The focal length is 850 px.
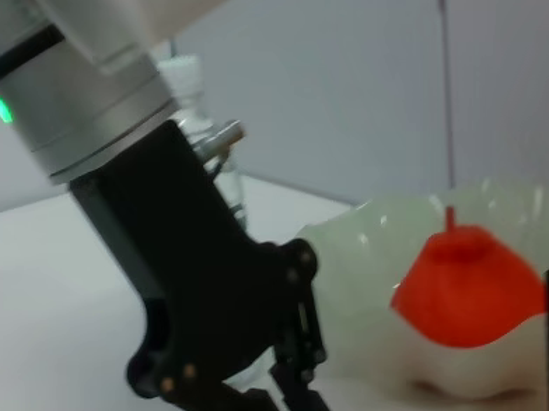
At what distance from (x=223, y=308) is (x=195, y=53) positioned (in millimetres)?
609

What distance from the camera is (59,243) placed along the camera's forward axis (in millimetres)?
731

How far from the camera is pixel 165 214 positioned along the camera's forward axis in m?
0.291

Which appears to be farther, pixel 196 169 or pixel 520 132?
pixel 520 132

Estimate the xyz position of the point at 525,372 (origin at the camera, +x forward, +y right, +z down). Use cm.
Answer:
(39.4, 11.4, 7.6)

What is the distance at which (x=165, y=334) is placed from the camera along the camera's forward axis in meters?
0.304

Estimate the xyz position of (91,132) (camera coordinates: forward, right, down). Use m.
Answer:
(0.279, -0.061, -0.024)

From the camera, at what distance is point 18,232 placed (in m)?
0.775

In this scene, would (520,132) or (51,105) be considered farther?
(520,132)

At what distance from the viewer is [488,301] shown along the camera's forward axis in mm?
420

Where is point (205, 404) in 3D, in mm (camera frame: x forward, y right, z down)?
(308, -25, 72)

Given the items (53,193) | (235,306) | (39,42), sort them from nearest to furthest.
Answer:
(39,42), (235,306), (53,193)

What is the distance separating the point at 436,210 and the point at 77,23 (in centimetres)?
35.8

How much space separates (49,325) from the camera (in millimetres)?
567

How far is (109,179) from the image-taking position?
0.925ft

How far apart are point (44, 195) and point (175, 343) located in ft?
2.035

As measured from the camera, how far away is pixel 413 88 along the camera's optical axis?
628 mm

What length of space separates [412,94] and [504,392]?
0.881ft

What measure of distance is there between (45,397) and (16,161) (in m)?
0.429

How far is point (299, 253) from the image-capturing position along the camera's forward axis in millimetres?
327

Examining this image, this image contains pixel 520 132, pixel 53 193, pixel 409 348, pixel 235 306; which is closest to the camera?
pixel 235 306

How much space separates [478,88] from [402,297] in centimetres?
19.7

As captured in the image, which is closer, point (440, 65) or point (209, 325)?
point (209, 325)
